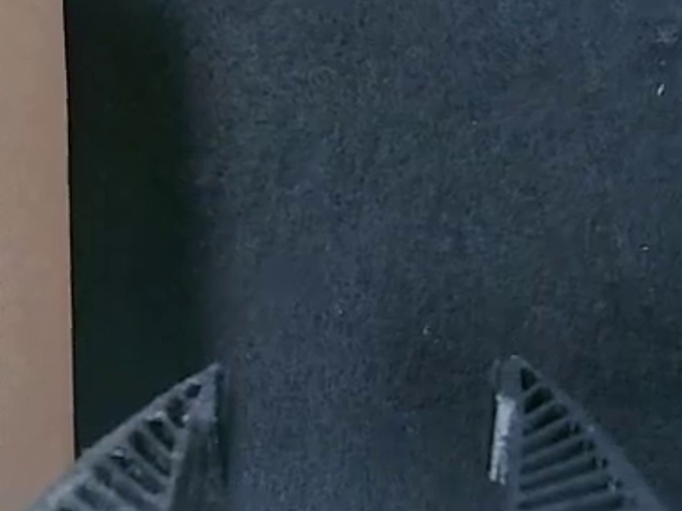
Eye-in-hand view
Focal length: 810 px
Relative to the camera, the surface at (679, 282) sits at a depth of 176 millimetres.
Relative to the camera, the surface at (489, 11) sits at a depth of 194 millimetres.
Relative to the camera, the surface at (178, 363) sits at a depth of 175 millimetres.
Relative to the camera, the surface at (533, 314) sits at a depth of 175 millimetres.
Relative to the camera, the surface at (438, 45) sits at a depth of 192 millimetres.
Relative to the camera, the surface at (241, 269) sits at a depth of 179 millimetres.
